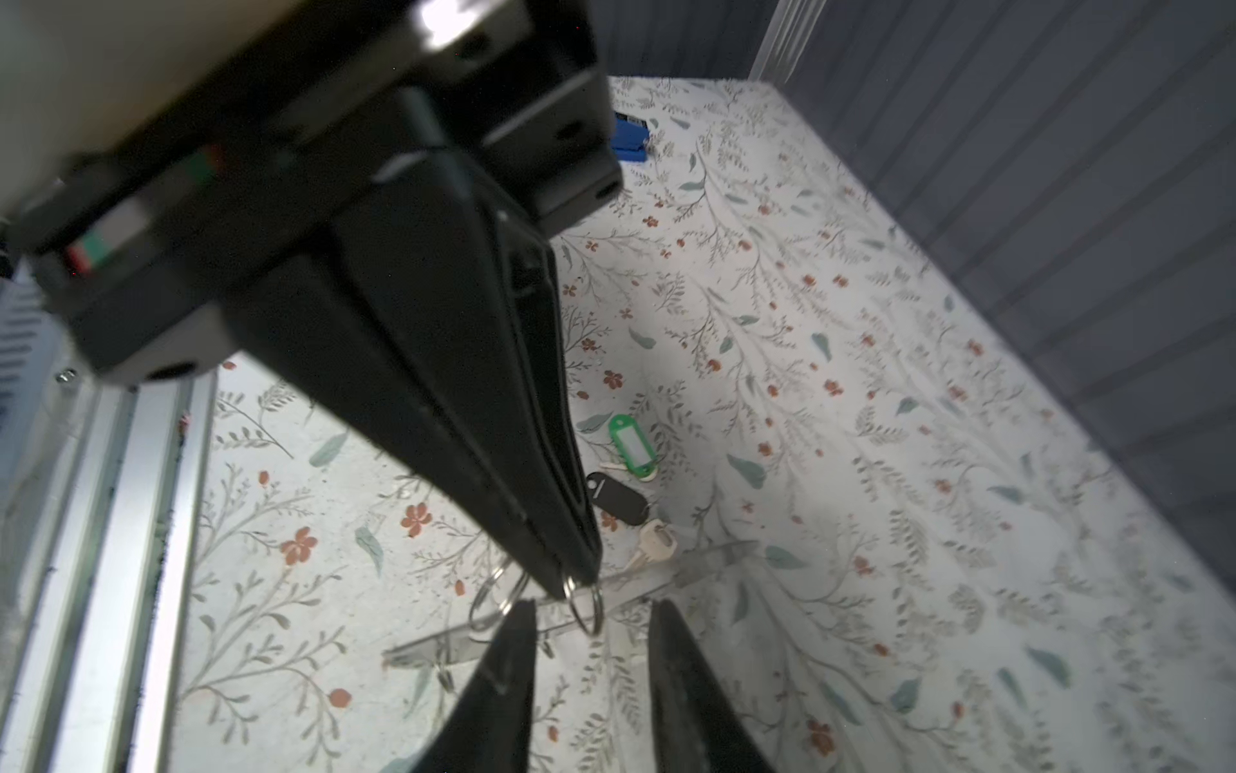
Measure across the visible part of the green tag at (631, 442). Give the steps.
Physical span ≈ 4.9 cm
Edge pixels: (616, 415), (650, 477)
Span in pixels = √((650 - 616)² + (477 - 415)²) = 71 px
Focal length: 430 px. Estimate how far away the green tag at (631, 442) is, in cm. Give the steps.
Distance from the camera = focal length · physical span / span in pixels = 430 · 4.9 / 71 = 29.7 cm
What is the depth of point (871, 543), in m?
0.314
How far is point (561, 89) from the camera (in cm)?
7.8
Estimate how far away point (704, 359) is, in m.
0.376
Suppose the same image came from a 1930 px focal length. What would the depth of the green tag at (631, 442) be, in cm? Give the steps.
Distance from the camera = focal length · physical span / span in pixels = 1930 · 4.9 / 71 = 133.2 cm
